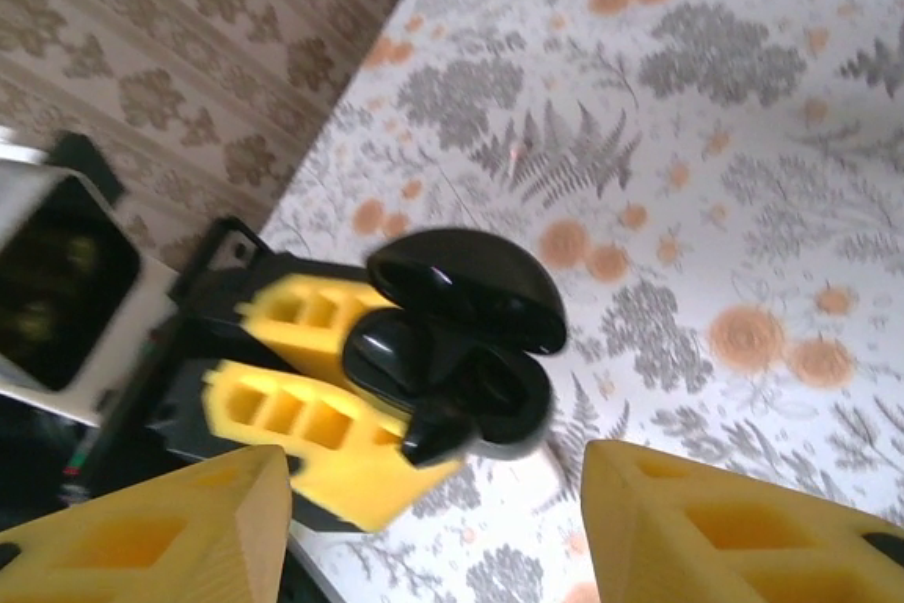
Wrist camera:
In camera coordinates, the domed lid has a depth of 12 centimetres.
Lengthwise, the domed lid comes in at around 4 centimetres.
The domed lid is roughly 2 centimetres across.
